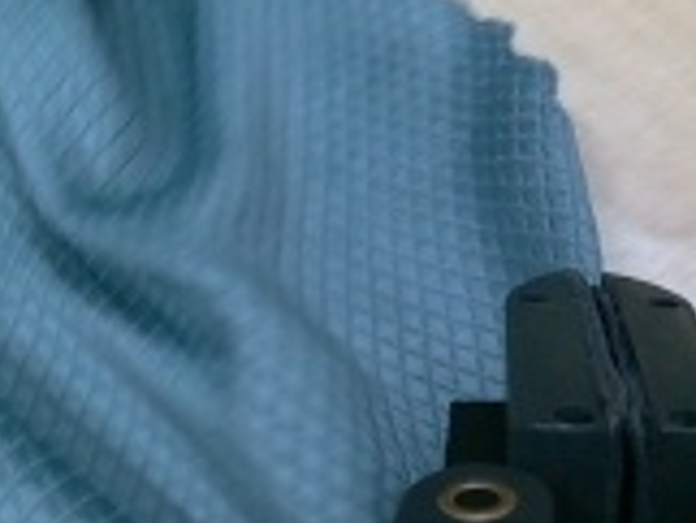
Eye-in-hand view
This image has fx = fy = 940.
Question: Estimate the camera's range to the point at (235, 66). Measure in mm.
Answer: 131 mm

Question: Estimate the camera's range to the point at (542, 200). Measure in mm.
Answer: 106 mm

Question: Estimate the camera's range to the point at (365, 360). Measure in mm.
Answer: 103 mm

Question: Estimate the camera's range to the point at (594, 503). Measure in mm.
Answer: 73 mm

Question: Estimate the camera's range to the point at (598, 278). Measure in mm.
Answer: 100 mm

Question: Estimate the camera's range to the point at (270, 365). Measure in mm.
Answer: 101 mm

